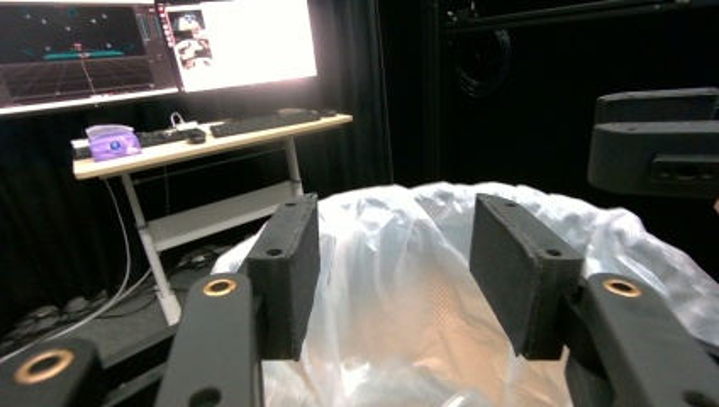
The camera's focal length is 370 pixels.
nearer to lens (the spot at (475,99) / the spot at (555,26)): spot at (555,26)
the spot at (61,24) depth estimate (meters): 1.25
measured distance the spot at (61,24) to the spot at (475,99) (meters): 1.46
measured depth of the spot at (273,53) (meters): 1.69
more distant of the spot at (133,48) / the spot at (667,44): spot at (133,48)
depth at the spot at (533,226) (meters): 0.08
